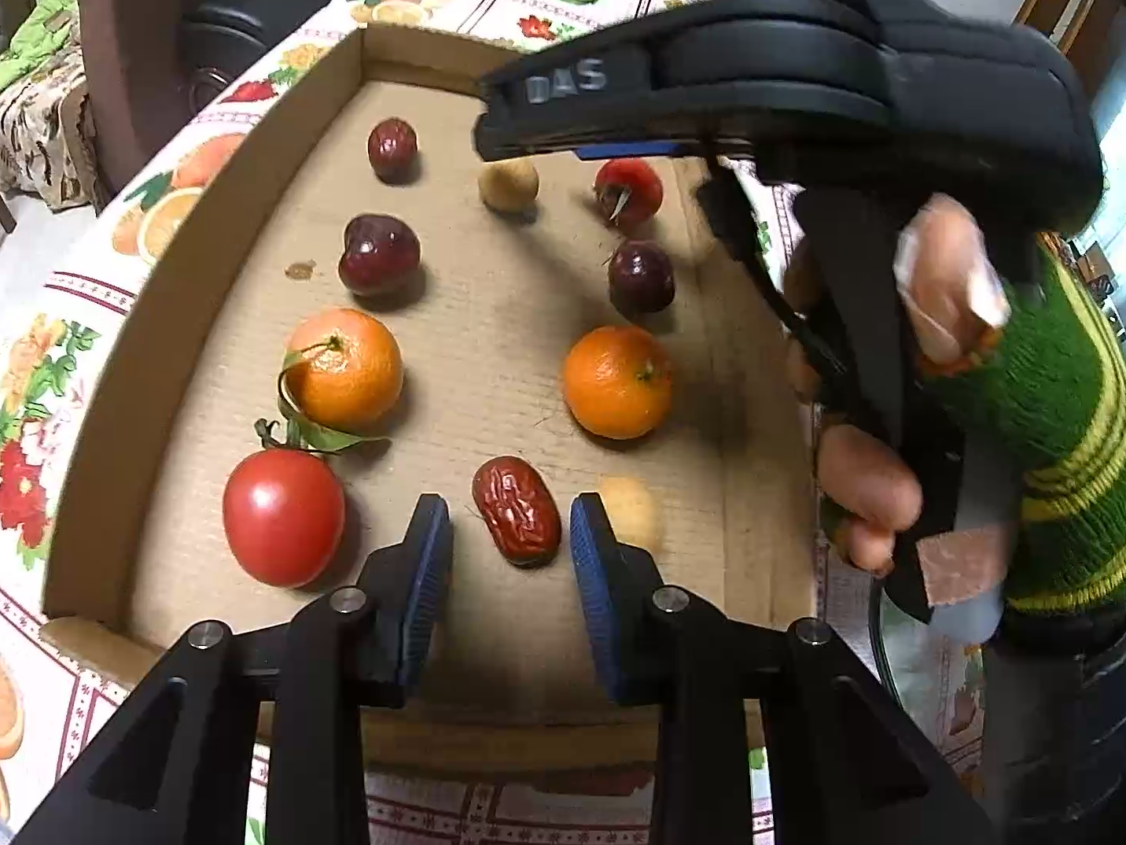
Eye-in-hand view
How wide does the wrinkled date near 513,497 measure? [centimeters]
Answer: 1.9 centimeters
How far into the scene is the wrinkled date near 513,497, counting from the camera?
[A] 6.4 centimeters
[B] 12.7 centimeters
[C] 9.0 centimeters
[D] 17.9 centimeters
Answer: [B]
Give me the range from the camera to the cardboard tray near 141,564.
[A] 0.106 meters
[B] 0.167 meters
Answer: [A]
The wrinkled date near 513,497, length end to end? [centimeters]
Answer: 3.2 centimeters
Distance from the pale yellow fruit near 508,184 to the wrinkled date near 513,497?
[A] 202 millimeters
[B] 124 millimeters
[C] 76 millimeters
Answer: [B]
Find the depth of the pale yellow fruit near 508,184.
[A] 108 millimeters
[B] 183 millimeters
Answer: [B]
